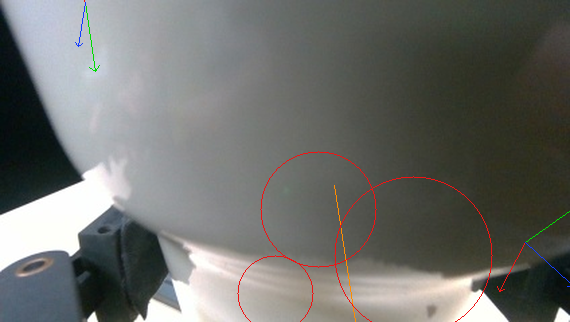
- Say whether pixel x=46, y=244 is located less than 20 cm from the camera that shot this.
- nope
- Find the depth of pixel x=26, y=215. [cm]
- 42.5 cm
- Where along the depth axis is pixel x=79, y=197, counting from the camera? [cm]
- 47.0 cm
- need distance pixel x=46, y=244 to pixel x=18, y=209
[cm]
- 12.5 cm
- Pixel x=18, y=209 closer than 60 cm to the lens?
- yep
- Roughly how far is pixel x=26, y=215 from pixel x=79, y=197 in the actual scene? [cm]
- 6.8 cm
